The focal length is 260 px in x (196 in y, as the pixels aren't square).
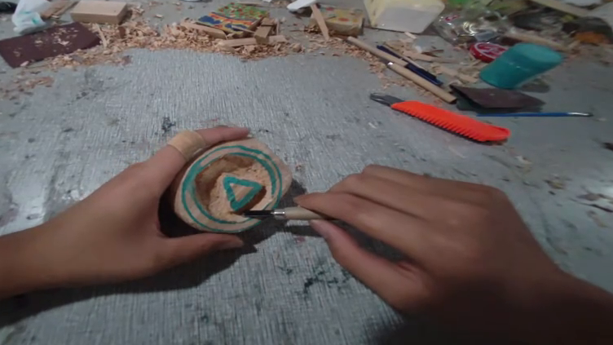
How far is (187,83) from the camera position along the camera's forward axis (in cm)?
27.9

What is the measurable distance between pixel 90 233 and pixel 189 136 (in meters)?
0.087

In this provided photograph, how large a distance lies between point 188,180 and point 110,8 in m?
0.415

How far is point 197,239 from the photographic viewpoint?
0.166m

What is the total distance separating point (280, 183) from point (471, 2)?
70.6 centimetres

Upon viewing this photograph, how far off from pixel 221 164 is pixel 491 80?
1.440 ft

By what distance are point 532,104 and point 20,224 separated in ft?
1.942

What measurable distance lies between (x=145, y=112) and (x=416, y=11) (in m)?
0.484

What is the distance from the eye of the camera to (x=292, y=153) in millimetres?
271

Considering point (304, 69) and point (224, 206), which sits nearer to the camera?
point (224, 206)

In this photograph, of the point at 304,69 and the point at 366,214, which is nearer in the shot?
the point at 366,214

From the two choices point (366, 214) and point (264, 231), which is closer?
point (366, 214)

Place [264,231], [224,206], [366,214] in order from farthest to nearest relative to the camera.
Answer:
[264,231] > [224,206] > [366,214]

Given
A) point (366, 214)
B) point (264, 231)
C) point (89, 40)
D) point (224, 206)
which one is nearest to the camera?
point (366, 214)

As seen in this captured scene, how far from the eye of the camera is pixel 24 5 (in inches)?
8.90

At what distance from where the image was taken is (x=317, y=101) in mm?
322

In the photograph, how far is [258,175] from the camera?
200mm

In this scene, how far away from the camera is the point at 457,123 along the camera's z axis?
13.52 inches

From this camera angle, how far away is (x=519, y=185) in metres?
0.339

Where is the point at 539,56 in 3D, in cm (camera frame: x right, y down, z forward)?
(30.4, -21.3, 41.6)

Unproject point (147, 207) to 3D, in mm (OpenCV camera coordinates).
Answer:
(-88, 28, 139)

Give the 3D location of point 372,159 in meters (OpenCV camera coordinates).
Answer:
(0.063, -0.020, 0.298)

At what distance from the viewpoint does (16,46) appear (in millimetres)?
226
